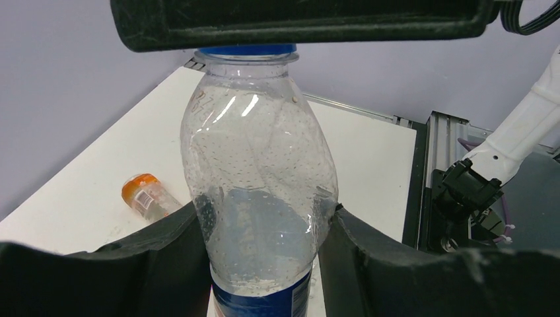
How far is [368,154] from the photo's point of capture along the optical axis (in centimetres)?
66.2

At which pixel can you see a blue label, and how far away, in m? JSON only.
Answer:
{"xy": [261, 303], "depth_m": 0.108}

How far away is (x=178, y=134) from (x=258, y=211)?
63.9 cm

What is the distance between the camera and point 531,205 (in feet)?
1.911

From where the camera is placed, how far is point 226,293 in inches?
4.24

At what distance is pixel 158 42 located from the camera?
65mm

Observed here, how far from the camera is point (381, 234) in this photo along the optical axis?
0.286 ft

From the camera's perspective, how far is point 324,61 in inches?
30.03

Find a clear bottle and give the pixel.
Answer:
(261, 172)

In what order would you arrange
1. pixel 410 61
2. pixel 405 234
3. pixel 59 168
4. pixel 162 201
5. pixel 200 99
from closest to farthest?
pixel 200 99, pixel 162 201, pixel 405 234, pixel 59 168, pixel 410 61

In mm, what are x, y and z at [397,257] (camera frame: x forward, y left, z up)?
(65, -27, -22)

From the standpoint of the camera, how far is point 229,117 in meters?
0.082

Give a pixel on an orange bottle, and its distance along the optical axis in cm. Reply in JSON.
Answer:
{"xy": [148, 194], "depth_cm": 50.3}

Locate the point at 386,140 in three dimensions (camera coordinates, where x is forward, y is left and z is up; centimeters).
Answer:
(69.5, -26.4, 5.3)

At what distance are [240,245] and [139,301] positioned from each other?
40 millimetres

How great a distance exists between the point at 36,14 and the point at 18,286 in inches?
25.21

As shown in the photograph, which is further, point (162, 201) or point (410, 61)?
point (410, 61)

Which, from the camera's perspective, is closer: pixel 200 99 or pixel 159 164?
pixel 200 99

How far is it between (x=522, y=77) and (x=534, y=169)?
0.211 metres

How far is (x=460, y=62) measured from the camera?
2.081 feet
